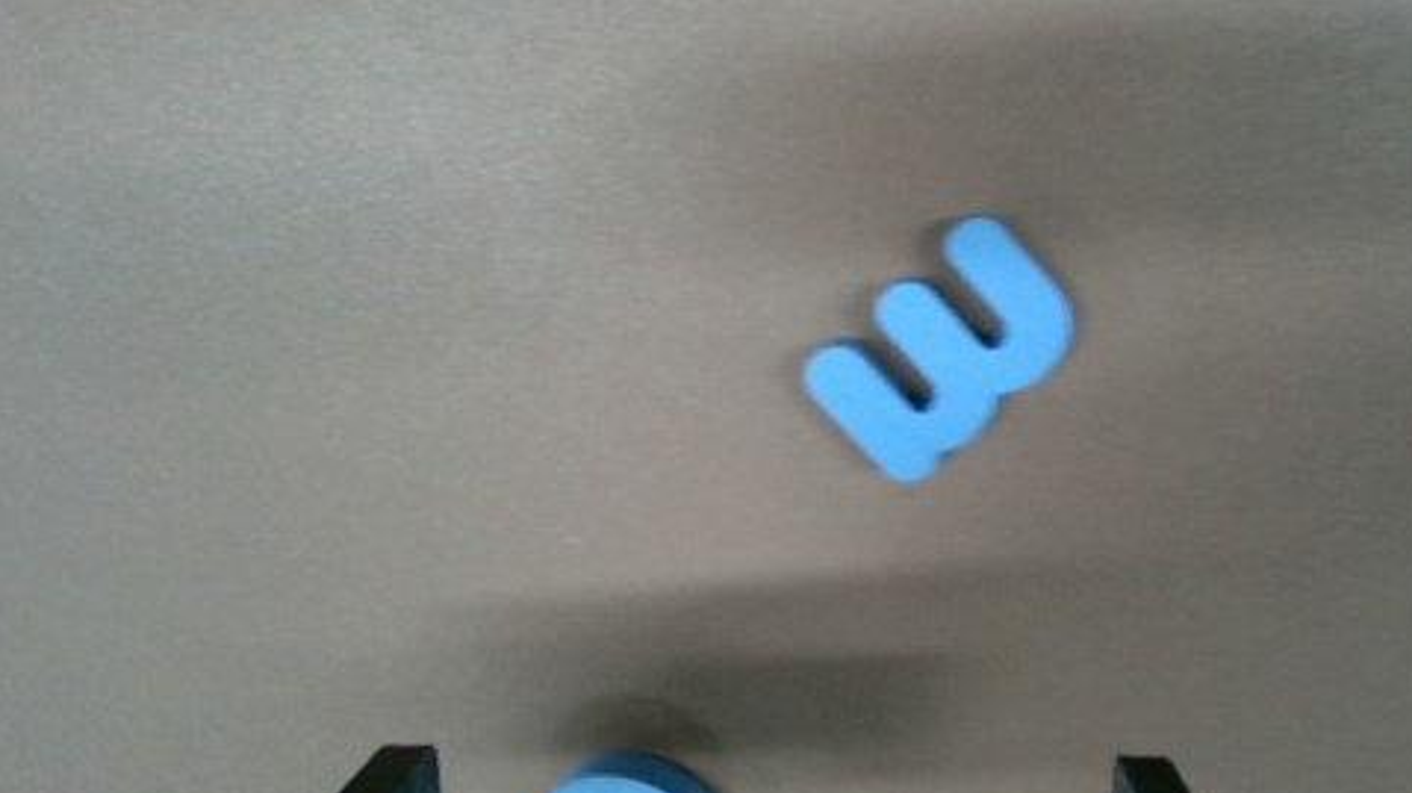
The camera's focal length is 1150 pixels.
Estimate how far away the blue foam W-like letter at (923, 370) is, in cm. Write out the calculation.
True span ≈ 3.7 cm
Edges: (849, 438), (1038, 265)
Span in the image = √((1038 − 849)² + (438 − 265)²) = 256 px
Depth = focal length × true span / span in the image = 1150 × 3.7 / 256 = 16.6 cm
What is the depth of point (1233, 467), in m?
0.18
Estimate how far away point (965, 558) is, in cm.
18.1
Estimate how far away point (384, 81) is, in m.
0.17
